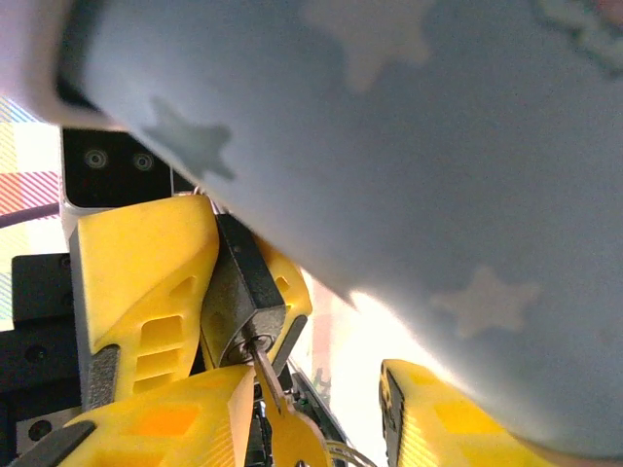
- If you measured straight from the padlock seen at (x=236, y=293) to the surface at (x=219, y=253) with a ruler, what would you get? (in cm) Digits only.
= 1.1
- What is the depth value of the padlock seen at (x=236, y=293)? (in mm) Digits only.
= 81
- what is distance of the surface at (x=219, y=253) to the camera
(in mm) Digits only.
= 86
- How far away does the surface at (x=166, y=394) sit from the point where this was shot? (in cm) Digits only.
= 7.3
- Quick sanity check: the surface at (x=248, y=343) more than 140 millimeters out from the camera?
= no
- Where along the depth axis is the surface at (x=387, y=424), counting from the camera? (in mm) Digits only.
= 82
